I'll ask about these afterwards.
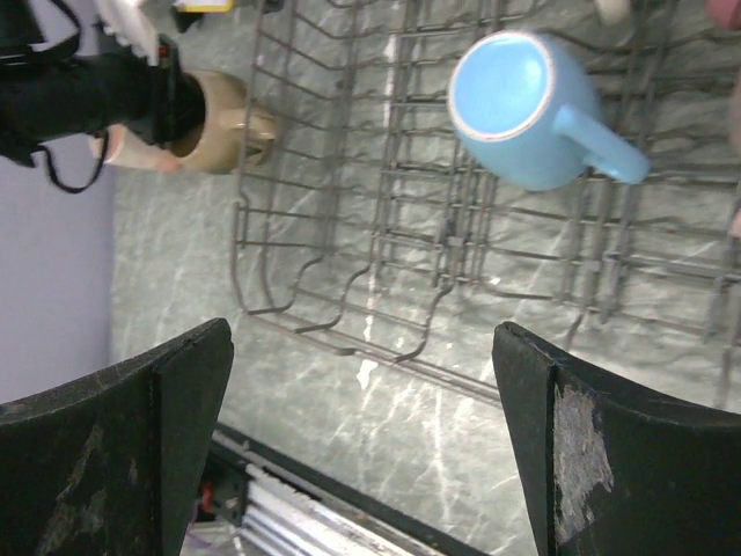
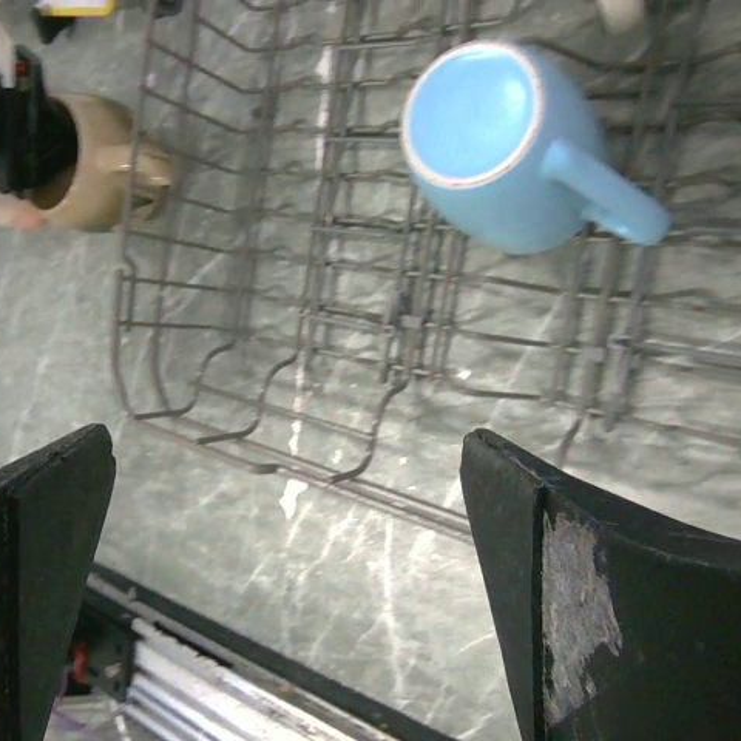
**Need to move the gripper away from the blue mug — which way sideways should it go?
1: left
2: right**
1

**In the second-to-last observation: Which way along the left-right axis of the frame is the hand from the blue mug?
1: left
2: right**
1

